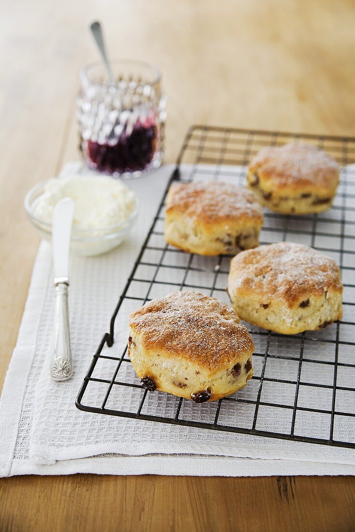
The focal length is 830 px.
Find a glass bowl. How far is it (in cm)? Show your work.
Location: (81, 235)
Edge pixels: (25, 211), (123, 239)
Size in the image = sqrt((123 - 25)^2 + (239 - 211)^2) = 102 px
True size ≈ 7.1 cm
Distance = focal length * true size / size in the image = 830 * 7.1 / 102 = 57.8 cm
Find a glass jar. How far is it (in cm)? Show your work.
Location: (122, 118)
Edge pixels: (117, 60), (126, 176)
Size in the image = sqrt((126 - 117)^2 + (176 - 60)^2) = 116 px
True size ≈ 9.4 cm
Distance = focal length * true size / size in the image = 830 * 9.4 / 116 = 67.3 cm
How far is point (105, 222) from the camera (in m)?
0.579
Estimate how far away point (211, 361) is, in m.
0.451
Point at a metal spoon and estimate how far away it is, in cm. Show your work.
Location: (101, 48)
Edge pixels: (94, 22), (112, 84)
Size in the image = sqrt((112 - 94)^2 + (84 - 22)^2) = 65 px
True size ≈ 5.3 cm
Distance = focal length * true size / size in the image = 830 * 5.3 / 65 = 67.7 cm
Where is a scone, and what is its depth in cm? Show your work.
Location: (190, 347)
Edge pixels: (129, 325), (252, 368)
Size in the image = sqrt((252 - 129)^2 + (368 - 325)^2) = 130 px
True size ≈ 7.2 cm
Distance = focal length * true size / size in the image = 830 * 7.2 / 130 = 46.0 cm
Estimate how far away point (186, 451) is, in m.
0.455
